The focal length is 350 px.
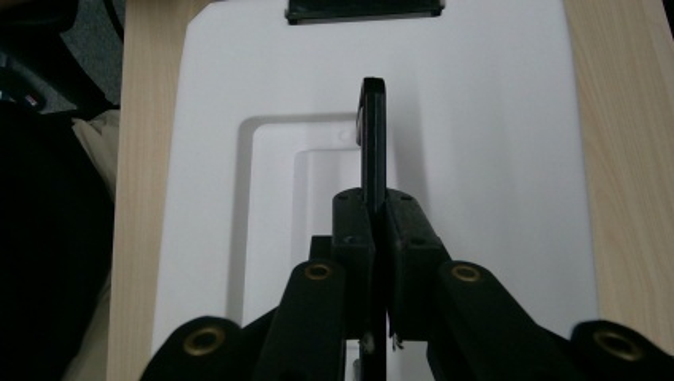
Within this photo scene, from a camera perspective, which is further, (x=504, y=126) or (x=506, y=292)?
(x=504, y=126)

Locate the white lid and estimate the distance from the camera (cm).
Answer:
(491, 119), 13.3 cm

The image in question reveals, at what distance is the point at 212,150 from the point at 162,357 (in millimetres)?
113

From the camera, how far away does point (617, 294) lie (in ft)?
1.07

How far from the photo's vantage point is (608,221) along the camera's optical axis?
1.107 feet

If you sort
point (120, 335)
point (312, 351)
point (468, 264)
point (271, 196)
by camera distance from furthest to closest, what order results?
point (120, 335), point (271, 196), point (468, 264), point (312, 351)

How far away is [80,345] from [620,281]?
0.59 metres

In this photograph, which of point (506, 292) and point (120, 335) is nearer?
point (506, 292)

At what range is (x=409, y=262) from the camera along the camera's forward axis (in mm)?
75

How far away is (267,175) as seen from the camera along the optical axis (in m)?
0.15

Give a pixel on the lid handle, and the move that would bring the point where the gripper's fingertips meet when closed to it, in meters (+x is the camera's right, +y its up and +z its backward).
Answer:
(374, 135), offset (0.002, 0.024, 0.016)

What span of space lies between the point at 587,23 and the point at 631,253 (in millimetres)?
250

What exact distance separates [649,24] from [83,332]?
0.73 m

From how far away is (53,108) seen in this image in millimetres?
1086

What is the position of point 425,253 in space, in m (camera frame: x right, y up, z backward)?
(0.019, -0.013, -0.075)

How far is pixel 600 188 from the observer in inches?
13.51

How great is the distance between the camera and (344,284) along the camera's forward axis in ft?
0.22

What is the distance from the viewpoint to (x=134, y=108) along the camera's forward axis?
37.1 centimetres

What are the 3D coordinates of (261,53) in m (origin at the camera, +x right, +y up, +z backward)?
(-0.034, 0.064, -0.158)
